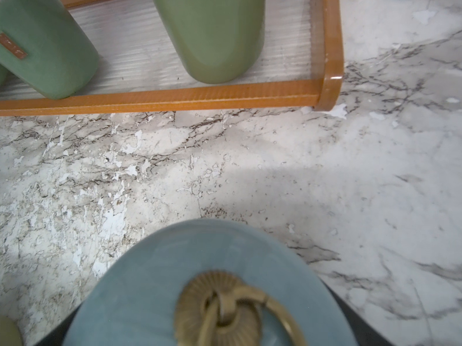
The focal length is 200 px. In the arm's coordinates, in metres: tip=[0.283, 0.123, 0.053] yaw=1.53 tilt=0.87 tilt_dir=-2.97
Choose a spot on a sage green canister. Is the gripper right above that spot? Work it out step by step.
Sage green canister: pixel (215, 27)
Going straight down, the gripper lands at: (225, 273)
Error right in the picture: about 0.009 m (measured parallel to the ground, though from here the point appears left of the landing spot)
Error up in the picture: about 0.134 m
Picture right, in the arm's axes = (cos(yaw), sin(yaw)) = (cos(1.53), sin(1.53)) = (0.041, 0.999)
Picture up, in the arm's axes = (-sin(yaw), cos(yaw)) = (-0.999, 0.041)
Move = error right * picture right + error up * picture up = 0.009 * (0.041, 0.999) + 0.134 * (-0.999, 0.041) = (-0.133, 0.014) m
Goal = tip + move = (0.283, 0.123) + (-0.133, 0.014) = (0.150, 0.137) m
Length of the move = sqrt((-0.133)^2 + 0.014^2) = 0.134 m
Lined up (within 0.02 m)? 0.134 >= 0.02, so no
